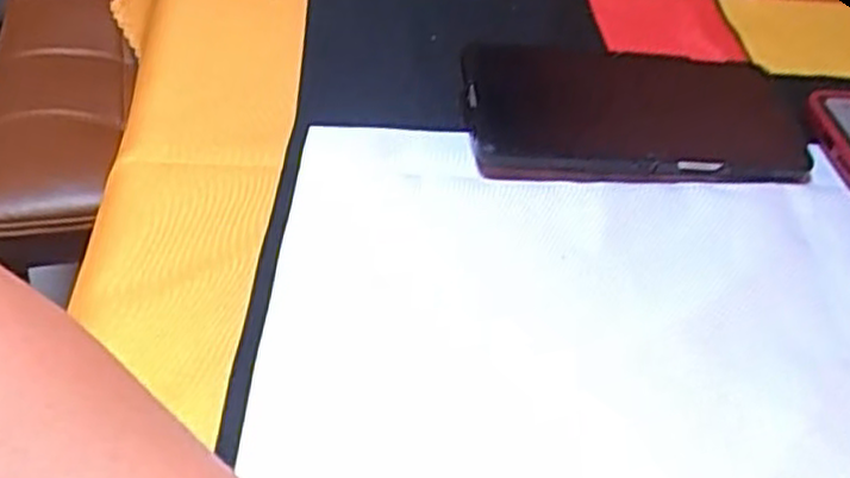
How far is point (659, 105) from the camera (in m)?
0.403
